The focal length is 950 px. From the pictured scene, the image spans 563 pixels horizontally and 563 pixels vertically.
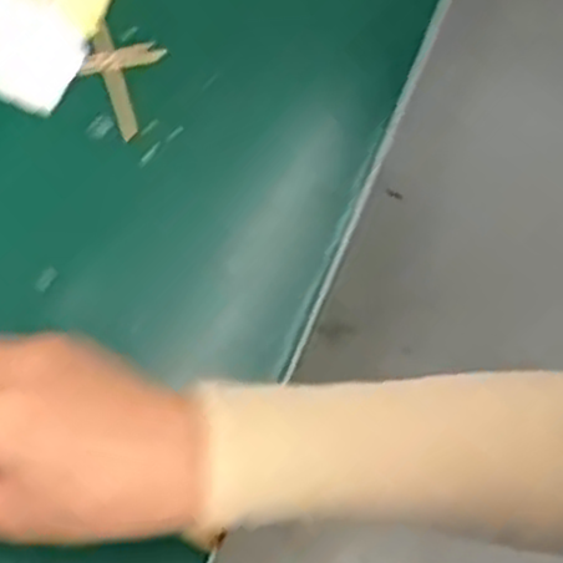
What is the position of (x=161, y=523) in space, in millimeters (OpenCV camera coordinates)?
(-43, 85, 337)

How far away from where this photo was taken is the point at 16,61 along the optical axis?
19.17 inches

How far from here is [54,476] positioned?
33.1 centimetres

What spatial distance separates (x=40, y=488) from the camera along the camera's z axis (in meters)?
0.331

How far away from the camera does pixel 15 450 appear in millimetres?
327

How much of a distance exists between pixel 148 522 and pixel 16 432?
0.184 feet

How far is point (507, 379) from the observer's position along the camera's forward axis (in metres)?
0.392

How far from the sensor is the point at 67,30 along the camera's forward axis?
19.66 inches

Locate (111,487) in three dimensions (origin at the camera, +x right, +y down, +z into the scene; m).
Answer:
(-0.060, 0.072, 0.334)

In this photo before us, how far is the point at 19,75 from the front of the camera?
482mm

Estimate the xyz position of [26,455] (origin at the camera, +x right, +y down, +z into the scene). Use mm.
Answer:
(-89, 60, 328)

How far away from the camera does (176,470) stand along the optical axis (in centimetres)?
33.6

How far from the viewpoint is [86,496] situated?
13.14 inches
